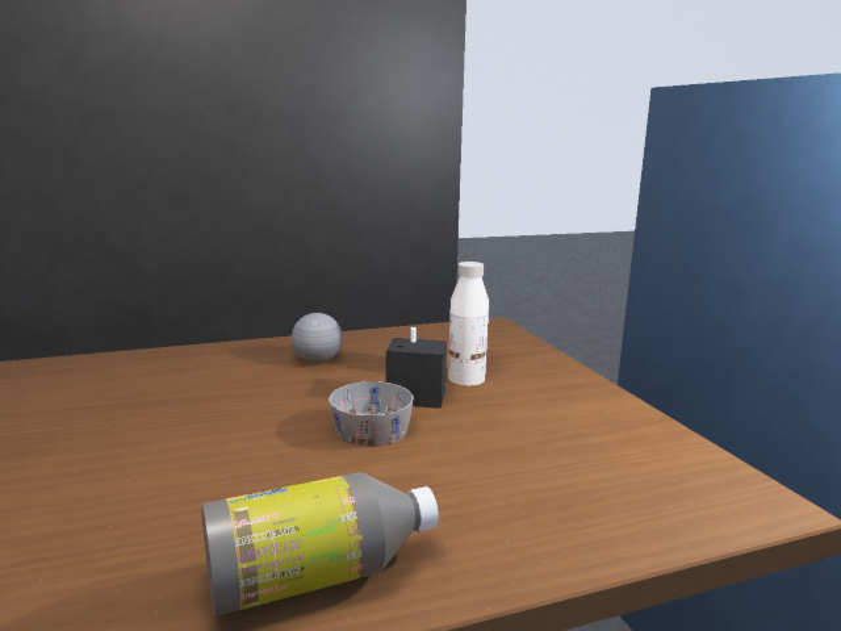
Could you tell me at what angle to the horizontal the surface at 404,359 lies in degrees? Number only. 89
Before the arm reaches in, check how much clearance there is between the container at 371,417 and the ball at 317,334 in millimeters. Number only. 142
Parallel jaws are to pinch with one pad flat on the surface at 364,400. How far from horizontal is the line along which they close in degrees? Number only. 10
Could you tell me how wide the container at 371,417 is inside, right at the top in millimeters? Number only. 84
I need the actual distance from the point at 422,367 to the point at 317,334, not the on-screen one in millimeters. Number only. 175
